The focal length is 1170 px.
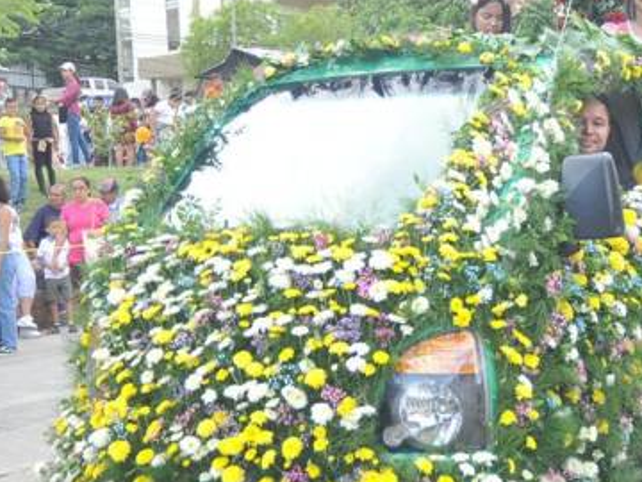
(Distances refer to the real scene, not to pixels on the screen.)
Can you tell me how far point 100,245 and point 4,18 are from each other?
846 inches

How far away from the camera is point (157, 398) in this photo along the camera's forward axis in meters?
3.94

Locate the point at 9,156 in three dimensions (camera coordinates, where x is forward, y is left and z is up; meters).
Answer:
(18.51, 4.72, 1.30)

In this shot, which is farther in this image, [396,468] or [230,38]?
[230,38]

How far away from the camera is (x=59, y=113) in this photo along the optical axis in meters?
26.1

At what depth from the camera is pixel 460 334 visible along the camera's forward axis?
3691 mm

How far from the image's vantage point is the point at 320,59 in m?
5.13

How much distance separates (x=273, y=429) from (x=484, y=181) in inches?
44.4

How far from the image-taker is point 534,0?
278 inches

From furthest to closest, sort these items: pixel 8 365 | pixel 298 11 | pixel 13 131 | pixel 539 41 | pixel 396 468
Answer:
pixel 298 11
pixel 13 131
pixel 8 365
pixel 539 41
pixel 396 468

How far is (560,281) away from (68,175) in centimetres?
1993

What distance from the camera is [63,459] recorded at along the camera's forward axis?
4350 millimetres

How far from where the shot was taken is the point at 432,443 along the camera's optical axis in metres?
3.64

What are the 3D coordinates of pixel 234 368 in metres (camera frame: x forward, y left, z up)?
(3.80, 0.27, -0.41)

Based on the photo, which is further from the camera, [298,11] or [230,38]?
[298,11]

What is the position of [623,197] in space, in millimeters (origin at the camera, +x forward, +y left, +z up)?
(4384, -1158, 167)

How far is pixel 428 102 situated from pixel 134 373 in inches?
61.6

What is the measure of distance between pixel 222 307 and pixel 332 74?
1500 mm

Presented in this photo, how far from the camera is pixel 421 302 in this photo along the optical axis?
12.0ft

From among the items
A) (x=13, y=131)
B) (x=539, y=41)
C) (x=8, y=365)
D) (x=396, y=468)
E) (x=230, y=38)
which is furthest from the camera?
(x=230, y=38)

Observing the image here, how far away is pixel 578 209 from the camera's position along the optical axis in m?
3.89

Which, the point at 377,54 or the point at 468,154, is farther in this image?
the point at 377,54

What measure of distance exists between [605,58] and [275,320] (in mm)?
1797
